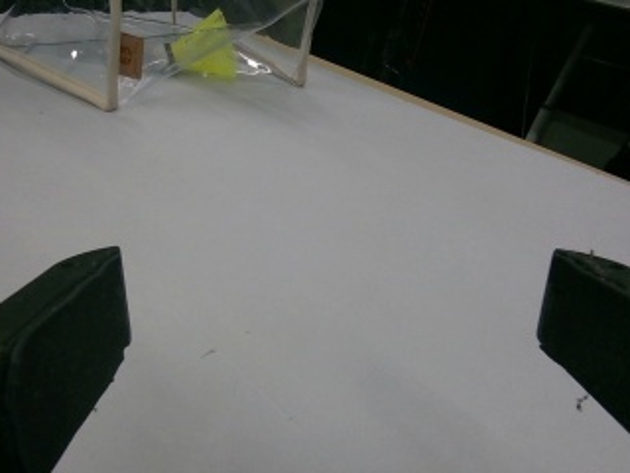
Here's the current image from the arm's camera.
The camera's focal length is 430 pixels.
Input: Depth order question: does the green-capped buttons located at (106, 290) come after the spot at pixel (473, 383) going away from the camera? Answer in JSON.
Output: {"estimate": null}
Input: Along the viewing direction, how far away is the spot at pixel (233, 227)? In cm, please. Answer in JSON.
Output: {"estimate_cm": 23.9}
Input: Find the bag and give the pixel. Answer in JSON.
Output: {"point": [65, 44]}
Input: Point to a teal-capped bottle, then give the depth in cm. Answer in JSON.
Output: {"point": null, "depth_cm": null}
